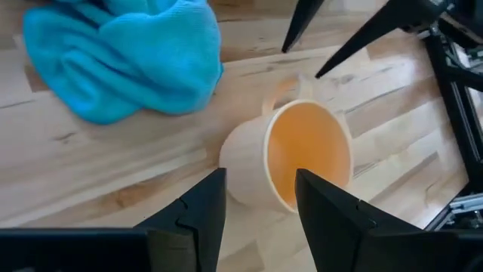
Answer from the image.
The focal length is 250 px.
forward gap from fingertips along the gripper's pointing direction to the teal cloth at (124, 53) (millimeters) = 85
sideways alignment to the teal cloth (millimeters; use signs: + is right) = -94
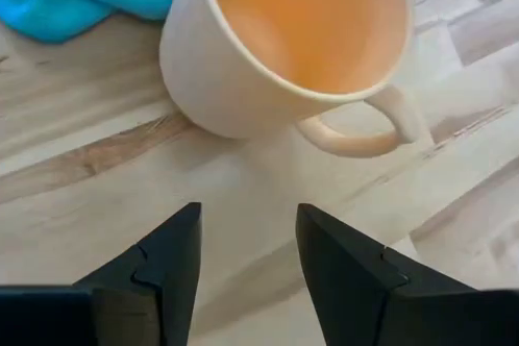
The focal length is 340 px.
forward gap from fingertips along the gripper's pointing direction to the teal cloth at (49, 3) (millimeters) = 75
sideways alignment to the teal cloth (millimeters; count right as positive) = -92
